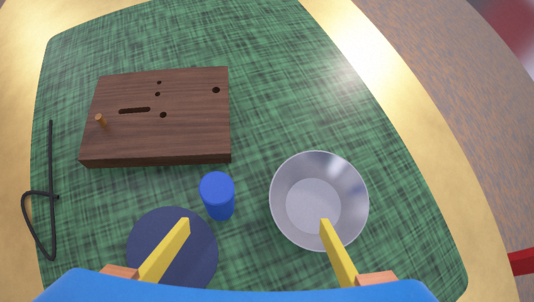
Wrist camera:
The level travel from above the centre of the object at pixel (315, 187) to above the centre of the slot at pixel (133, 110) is 20.8 centimeters.
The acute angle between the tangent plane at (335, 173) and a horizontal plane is 54 deg.
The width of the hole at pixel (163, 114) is 0.8 centimeters.
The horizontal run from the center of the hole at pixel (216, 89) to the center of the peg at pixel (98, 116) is 12.8 centimeters.
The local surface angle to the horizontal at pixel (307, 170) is 54 deg.
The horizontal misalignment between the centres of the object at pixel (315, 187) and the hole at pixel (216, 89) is 15.5 centimeters.
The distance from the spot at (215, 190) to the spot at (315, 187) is 11.3 centimeters.
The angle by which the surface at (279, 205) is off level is 54 deg.
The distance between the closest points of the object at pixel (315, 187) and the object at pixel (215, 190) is 2.9 centimeters.
